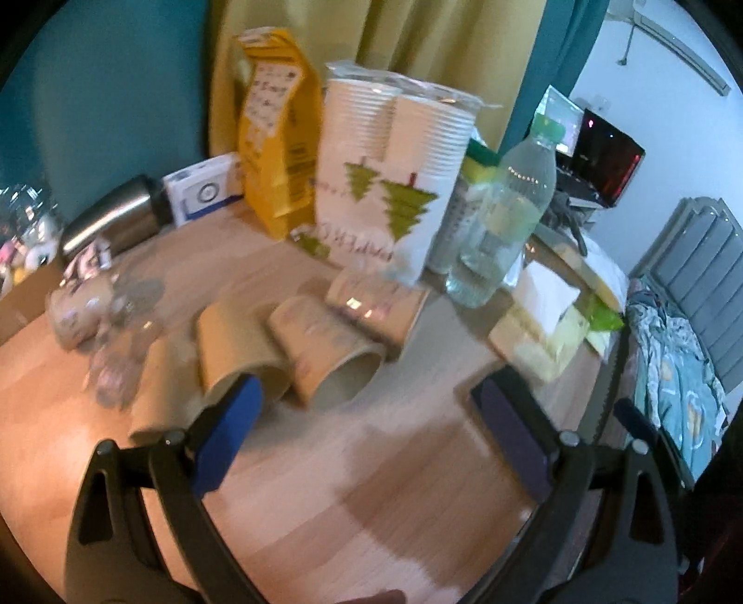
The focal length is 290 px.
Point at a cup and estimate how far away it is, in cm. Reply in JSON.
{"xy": [334, 359], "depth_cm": 18.9}
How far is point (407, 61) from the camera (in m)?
0.38
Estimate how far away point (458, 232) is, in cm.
30.1
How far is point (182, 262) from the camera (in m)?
0.30
